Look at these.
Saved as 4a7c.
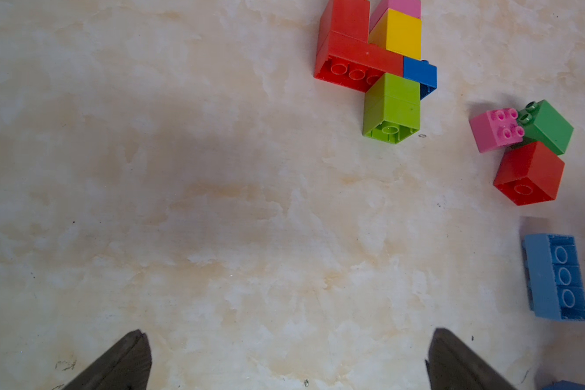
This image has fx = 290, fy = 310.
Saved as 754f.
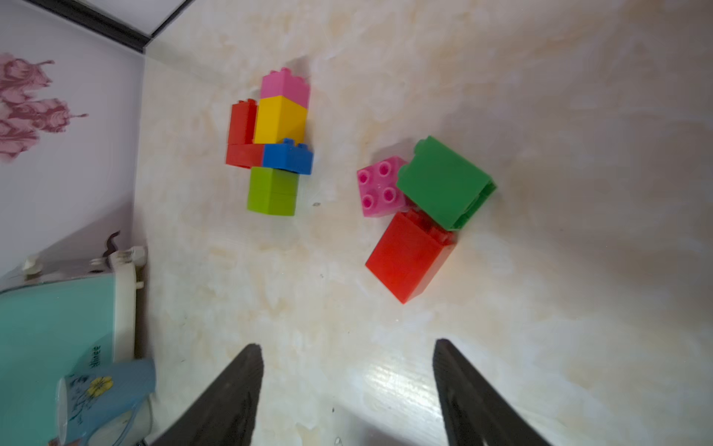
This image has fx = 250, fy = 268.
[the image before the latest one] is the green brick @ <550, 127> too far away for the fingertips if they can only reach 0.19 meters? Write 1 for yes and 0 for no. 1
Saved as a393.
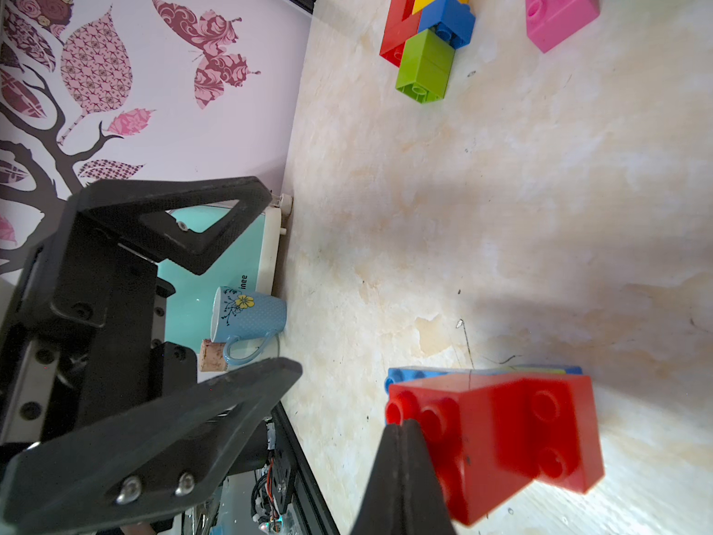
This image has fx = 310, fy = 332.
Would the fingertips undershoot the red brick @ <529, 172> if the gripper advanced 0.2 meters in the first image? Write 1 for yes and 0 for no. 0
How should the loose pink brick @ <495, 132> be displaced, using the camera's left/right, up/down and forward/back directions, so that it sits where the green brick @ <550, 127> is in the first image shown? 0.050 meters to the right / 0.005 meters up / 0.001 meters forward
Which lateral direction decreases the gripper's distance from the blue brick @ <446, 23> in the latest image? right
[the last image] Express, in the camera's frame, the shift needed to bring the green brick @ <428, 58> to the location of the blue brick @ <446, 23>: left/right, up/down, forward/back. 0.013 meters to the right / 0.015 meters up / 0.015 meters back
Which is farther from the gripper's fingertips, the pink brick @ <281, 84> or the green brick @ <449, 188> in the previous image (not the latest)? the pink brick
